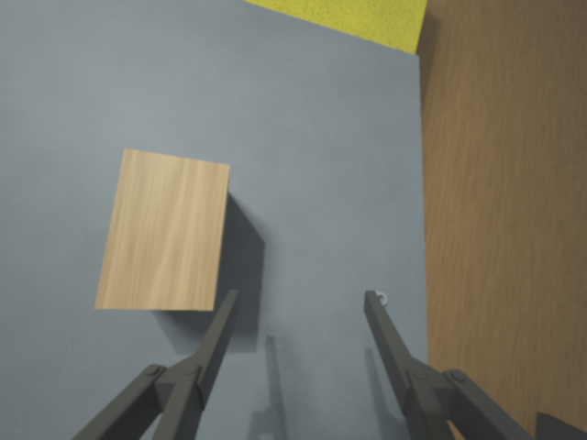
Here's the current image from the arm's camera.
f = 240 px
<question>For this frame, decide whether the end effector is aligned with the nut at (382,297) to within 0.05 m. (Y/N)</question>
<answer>N</answer>
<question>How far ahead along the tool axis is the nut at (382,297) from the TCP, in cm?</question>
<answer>about 8.5 cm</answer>
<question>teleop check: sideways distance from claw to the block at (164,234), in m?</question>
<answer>0.081 m left</answer>
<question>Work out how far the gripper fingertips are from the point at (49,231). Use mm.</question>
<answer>about 196 mm</answer>
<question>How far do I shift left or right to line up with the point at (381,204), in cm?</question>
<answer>8.6 cm right</answer>
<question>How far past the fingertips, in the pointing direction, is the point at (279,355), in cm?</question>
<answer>about 3.9 cm</answer>
